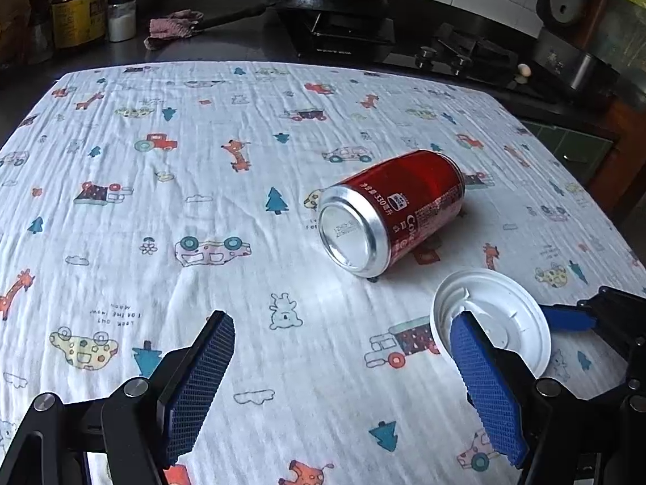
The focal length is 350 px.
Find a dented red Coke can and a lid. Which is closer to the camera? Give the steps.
Dented red Coke can: pixel (391, 210), depth ≈ 20.8 cm
Lid: pixel (499, 318), depth ≈ 23.6 cm
Compare the depths: 20.8 < 23.6
Answer: dented red Coke can
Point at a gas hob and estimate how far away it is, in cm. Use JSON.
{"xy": [471, 54], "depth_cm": 82.8}
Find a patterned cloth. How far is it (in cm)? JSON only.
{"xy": [170, 210], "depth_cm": 24.9}
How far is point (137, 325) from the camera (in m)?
0.179
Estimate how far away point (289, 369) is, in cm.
18.5
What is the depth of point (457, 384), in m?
0.197
